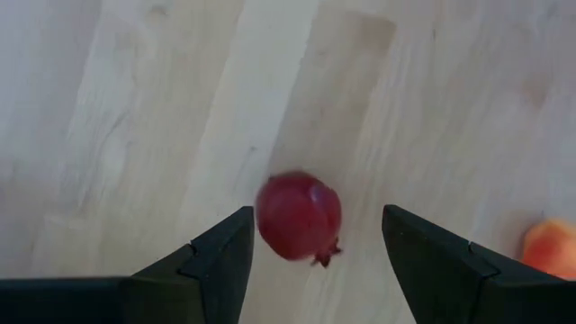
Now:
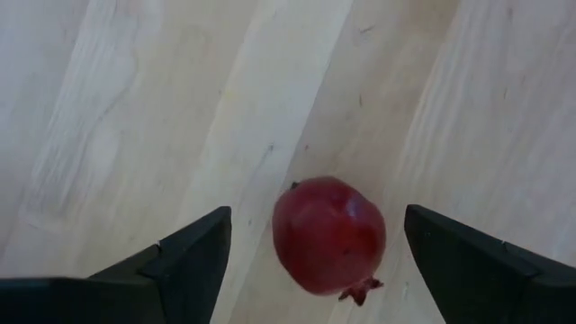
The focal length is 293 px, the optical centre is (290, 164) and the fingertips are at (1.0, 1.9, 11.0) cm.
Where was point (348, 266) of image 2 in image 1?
[313, 238]
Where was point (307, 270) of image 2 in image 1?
[283, 242]
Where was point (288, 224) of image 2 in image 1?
[267, 209]
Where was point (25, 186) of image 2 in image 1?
[49, 192]
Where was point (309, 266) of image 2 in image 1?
[284, 239]
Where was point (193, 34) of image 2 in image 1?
[183, 58]
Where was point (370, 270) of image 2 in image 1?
[328, 238]
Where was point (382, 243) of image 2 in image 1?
[337, 219]
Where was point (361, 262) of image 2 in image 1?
[323, 234]
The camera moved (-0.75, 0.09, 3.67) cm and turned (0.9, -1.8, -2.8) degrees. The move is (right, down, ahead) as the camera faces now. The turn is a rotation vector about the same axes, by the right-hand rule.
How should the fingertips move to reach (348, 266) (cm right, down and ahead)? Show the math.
Same point in image 1: (313, 238)
Lens distortion: small
With the camera's turn undone = (313, 238) rotated by (-0.9, 1.8, 2.8) degrees = (319, 244)
Disparity in x = 319 - 348 = -29 px
Pixels from centre = 319 - 290 = 29 px
Depth = (focal length * move right - pixels from centre * move ahead) / disparity = (293 * (-0.75) - 29 * 3.67) / (-29) = (-219.75 - 106.43) / (-29) = -326.18 / (-29) = 11.2 cm
Right of the camera = (x - centre x) * depth / focal length = (348 - 290) * 11.2 / 293 = 2.2 cm
Down from the camera = (y - centre y) * depth / focal length = (266 - 164) * 11.2 / 293 = 3.9 cm
Offset = (right, down, depth) - fingertips = (2.2, 3.9, 11.2) - (1.0, 1.9, 11.0) = (1.2, 2.0, 0.2) cm
Would closing now pinch that exact spot? no
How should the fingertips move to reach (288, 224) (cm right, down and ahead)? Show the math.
Same point in image 1: (267, 209)
Lens distortion: small
With the camera's turn undone = (267, 209) rotated by (-0.9, 1.8, 2.8) degrees = (274, 213)
Disparity in x = 274 - 288 = -14 px
Pixels from centre = 274 - 290 = -16 px
Depth = (focal length * move right - pixels from centre * move ahead) / disparity = (293 * (-0.75) - (-16) * 3.67) / (-14) = (-219.75 - (-58.72)) / (-14) = -161.03 / (-14) = 11.5 cm
Right of the camera = (x - centre x) * depth / focal length = (288 - 290) * 11.5 / 293 = -0.1 cm
Down from the camera = (y - centre y) * depth / focal length = (224 - 164) * 11.5 / 293 = 2.4 cm
Offset = (right, down, depth) - fingertips = (-0.1, 2.4, 11.5) - (1.0, 1.9, 11.0) = (-1.1, 0.5, 0.5) cm
Would closing now pinch that exact spot? yes
